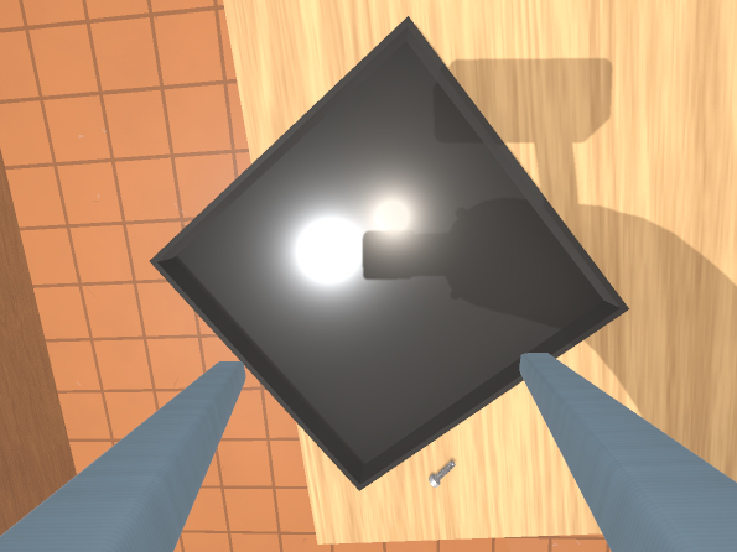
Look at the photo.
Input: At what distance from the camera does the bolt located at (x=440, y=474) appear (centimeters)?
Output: about 24.8 centimetres
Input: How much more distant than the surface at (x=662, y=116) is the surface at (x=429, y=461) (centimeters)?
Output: about 5.0 centimetres
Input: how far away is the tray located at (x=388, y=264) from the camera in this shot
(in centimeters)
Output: about 22.5 centimetres
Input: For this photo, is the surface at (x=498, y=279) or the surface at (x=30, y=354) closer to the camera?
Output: the surface at (x=498, y=279)
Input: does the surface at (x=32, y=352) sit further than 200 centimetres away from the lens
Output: no
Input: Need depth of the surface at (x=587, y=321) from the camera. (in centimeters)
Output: about 21.5 centimetres
